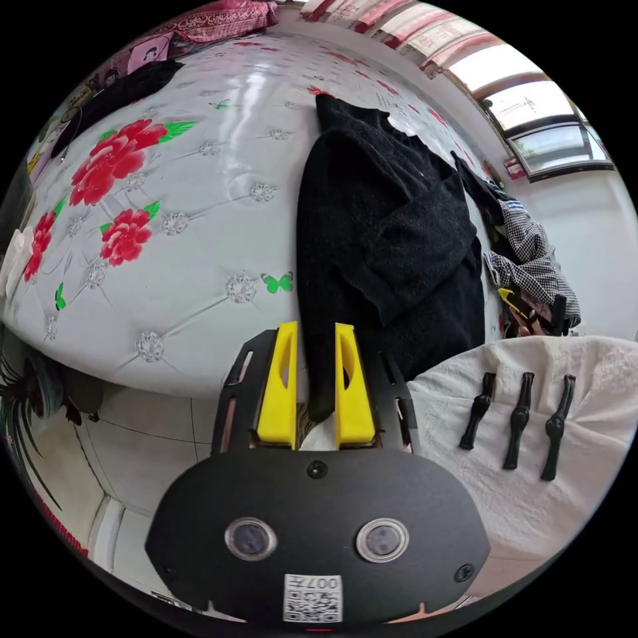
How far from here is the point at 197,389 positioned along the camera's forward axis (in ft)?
0.558

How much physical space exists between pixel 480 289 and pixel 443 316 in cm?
26.1

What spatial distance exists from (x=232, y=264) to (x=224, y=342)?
8.6 centimetres

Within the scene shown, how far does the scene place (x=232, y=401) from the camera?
70 millimetres

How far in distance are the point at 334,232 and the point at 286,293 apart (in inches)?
3.99

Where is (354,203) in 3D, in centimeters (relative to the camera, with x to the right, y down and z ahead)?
(4.7, -18.0, 24.2)

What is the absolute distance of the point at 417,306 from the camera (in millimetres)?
270

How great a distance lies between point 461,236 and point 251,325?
471 mm

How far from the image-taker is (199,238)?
0.171m

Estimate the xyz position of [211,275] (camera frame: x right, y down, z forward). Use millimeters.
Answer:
(-120, -52, 176)

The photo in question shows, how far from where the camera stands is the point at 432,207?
0.298m

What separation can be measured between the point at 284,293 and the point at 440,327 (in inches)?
10.37

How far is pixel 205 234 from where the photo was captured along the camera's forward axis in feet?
0.572

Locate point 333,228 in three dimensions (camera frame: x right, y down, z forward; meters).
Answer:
(0.014, -0.123, 0.223)

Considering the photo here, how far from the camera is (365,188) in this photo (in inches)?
9.89

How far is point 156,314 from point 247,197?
17.6 centimetres

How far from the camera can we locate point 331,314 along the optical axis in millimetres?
218

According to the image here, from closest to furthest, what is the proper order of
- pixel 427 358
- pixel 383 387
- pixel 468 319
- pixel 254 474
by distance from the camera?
1. pixel 254 474
2. pixel 383 387
3. pixel 427 358
4. pixel 468 319

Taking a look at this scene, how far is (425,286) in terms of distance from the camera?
26.0 centimetres

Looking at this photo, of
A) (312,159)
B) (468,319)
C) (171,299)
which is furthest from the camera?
(468,319)

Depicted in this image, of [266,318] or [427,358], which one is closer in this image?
[266,318]

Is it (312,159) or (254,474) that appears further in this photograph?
(312,159)
